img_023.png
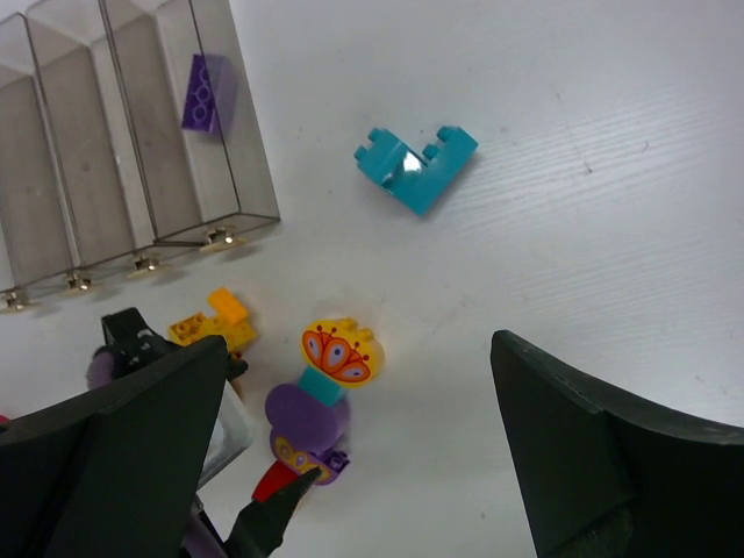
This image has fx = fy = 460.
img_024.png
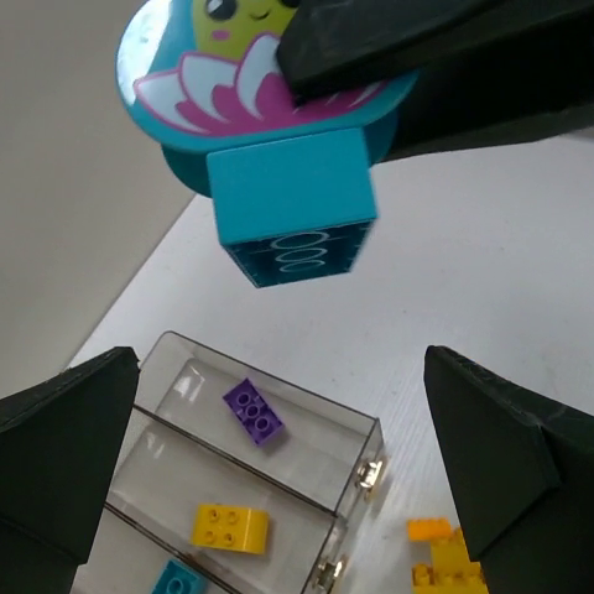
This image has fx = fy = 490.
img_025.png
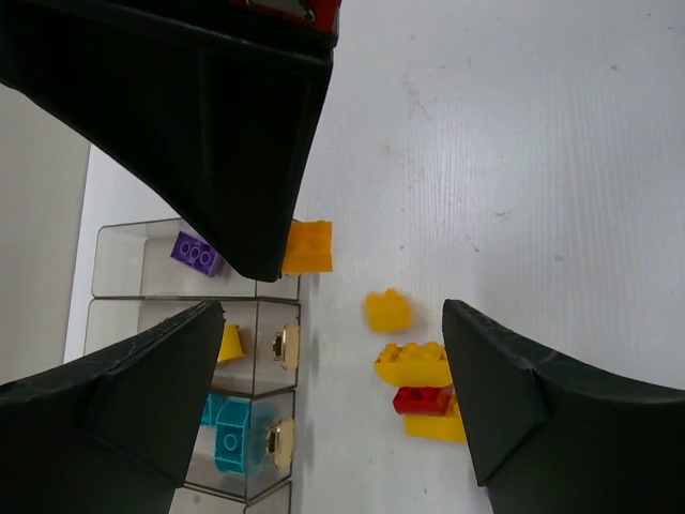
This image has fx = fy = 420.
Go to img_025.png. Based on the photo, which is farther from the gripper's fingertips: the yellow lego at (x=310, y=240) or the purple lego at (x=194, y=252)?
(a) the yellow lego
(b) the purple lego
(b) the purple lego
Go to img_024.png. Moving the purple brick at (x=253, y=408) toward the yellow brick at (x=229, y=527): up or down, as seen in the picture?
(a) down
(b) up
(a) down
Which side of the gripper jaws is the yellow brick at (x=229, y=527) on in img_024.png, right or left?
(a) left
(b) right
(a) left
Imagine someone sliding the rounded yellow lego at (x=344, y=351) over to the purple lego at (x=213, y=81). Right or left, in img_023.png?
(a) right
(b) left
(b) left
